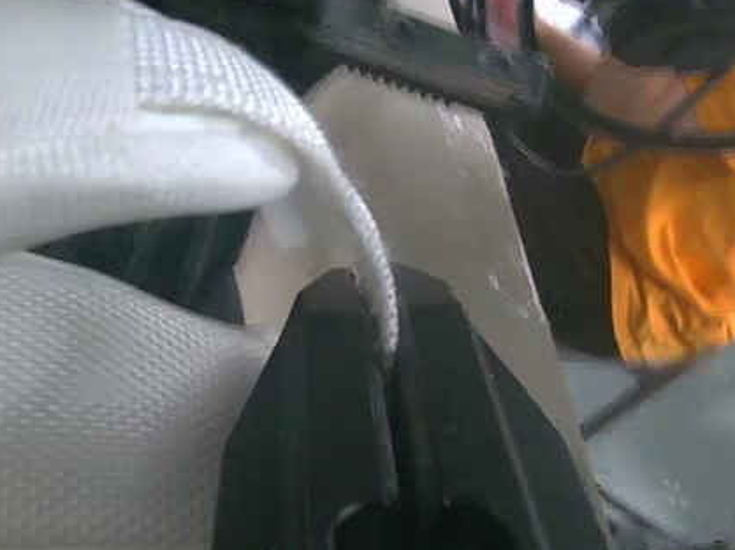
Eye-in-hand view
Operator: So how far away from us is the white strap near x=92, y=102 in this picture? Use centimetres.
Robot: The z-distance from the camera to the white strap near x=92, y=102 is 6.1 cm.
